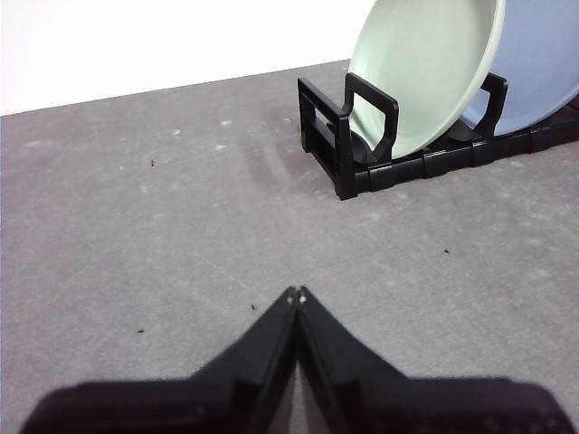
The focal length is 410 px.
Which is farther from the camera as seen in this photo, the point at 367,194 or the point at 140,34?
the point at 140,34

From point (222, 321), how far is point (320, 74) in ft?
1.701

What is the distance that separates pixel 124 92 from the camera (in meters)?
0.668

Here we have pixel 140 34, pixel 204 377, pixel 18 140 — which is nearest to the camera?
pixel 204 377

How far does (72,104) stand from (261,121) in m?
0.330

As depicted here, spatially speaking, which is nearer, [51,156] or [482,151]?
[482,151]

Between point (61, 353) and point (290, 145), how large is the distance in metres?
0.307

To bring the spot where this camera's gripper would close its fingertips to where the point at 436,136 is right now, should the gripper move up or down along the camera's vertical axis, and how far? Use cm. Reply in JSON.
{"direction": "up", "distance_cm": 9.2}

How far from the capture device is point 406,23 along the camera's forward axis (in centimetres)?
40.9

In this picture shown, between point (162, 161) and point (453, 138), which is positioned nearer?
point (453, 138)

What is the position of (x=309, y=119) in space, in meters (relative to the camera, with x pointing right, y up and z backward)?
(0.014, 0.102, -0.429)

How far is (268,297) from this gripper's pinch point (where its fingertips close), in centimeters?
14.8

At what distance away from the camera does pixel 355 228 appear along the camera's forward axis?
1.087ft

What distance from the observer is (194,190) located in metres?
0.403

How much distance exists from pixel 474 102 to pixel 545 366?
0.273 metres

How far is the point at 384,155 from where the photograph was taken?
37.0 centimetres

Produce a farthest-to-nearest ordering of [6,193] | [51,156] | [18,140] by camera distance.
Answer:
[18,140] → [51,156] → [6,193]

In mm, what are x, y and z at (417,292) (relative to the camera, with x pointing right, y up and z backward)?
(79, -49, -268)

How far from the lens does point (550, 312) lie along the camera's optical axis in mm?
247

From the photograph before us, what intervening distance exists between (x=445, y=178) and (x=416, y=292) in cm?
15.4

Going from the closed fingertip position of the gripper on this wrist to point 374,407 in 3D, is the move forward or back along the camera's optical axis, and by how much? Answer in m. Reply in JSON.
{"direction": "back", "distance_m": 0.080}

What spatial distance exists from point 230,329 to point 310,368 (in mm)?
171

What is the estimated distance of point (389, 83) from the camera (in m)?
0.420

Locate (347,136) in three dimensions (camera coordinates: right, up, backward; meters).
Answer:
(0.042, 0.067, -0.338)

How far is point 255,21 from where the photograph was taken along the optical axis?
670 mm

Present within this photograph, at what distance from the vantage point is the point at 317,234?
0.329m

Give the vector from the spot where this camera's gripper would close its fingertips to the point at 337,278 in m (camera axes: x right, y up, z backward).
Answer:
(0.029, -0.015, -0.154)
